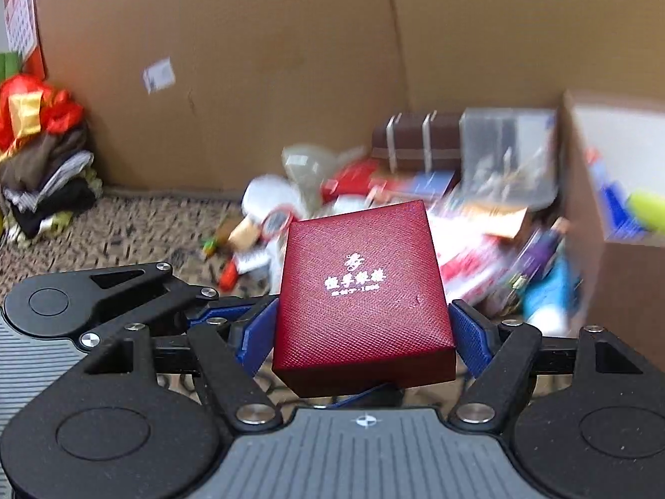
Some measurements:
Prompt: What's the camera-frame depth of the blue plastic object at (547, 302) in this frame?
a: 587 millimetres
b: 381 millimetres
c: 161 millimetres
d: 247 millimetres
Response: d

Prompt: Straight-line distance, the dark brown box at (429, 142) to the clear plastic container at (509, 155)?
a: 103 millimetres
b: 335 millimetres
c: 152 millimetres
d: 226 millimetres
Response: a

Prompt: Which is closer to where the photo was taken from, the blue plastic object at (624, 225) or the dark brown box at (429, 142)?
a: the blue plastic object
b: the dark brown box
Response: a

